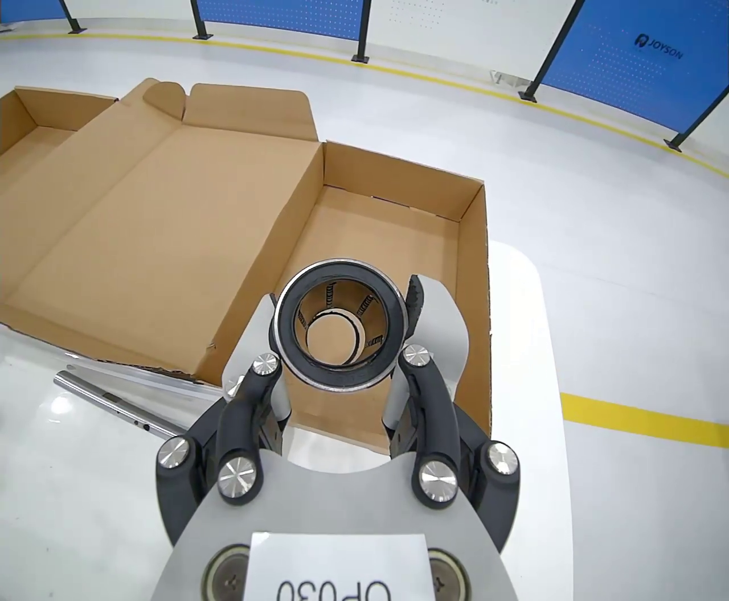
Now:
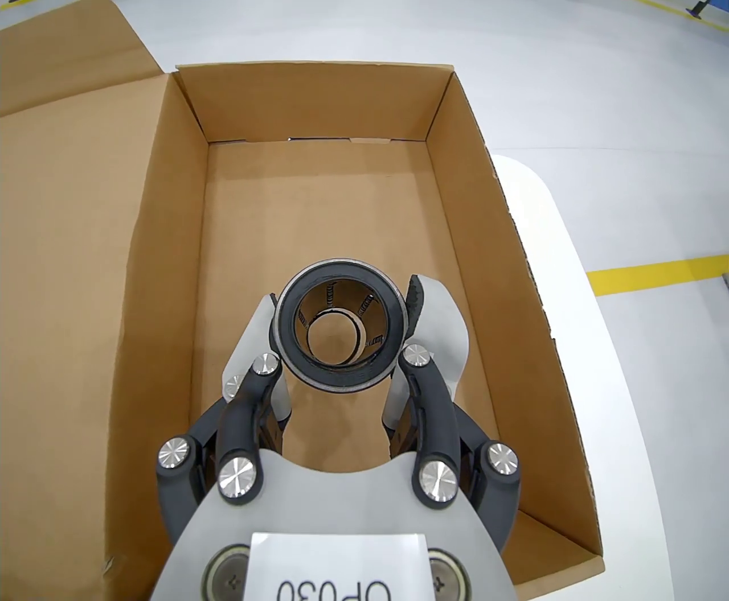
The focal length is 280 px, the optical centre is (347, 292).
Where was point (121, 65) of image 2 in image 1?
[298, 130]
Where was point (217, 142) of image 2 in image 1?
[328, 185]
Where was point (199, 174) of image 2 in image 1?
[313, 199]
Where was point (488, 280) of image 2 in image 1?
[469, 309]
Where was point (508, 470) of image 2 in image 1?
on the gripper
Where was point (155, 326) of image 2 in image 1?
[268, 262]
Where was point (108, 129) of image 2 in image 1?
[281, 160]
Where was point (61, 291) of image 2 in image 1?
[235, 225]
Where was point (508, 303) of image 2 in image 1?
[476, 322]
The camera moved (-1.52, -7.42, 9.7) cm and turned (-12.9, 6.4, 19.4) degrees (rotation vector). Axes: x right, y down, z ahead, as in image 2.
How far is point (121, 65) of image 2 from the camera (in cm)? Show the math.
Same point in image 1: (298, 130)
Lens distortion: too large to triangulate
Estimated depth ≈ 17.9 cm
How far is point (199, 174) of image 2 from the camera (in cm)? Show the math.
Same point in image 1: (313, 199)
Lens distortion: small
Without the rotation = (313, 199) rotated by (12.9, -6.4, -19.4) degrees = (231, 145)
Parallax in x = 231 - 199 = 32 px
Pixels from centre = 231 - 347 = -116 px
Depth = (focal length · move right - pixels from centre · move ahead) / parallax = (280 · (-1.52) - (-116) · 9.7) / 32 = (-425.6 - (-1125.2)) / 32 = 699.6 / 32 = 21.9 cm
